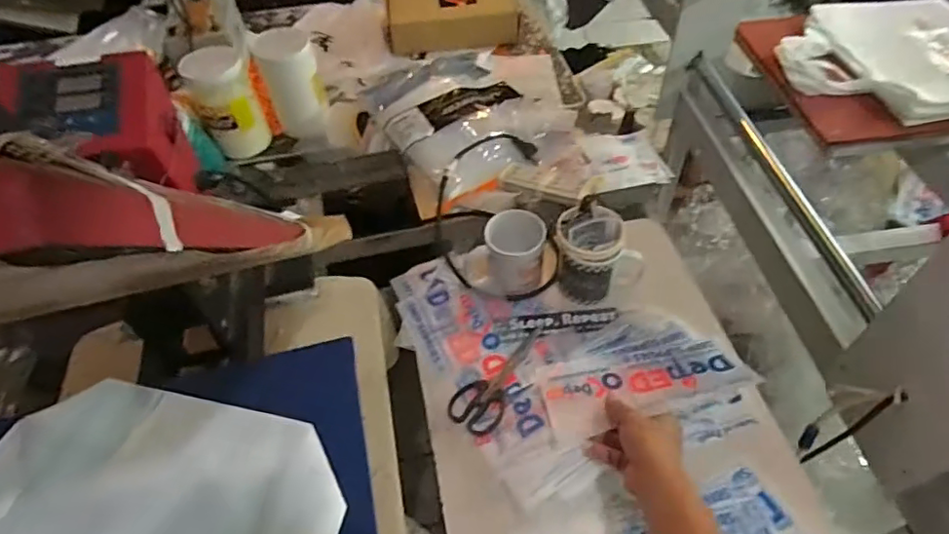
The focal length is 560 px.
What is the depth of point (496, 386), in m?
0.712
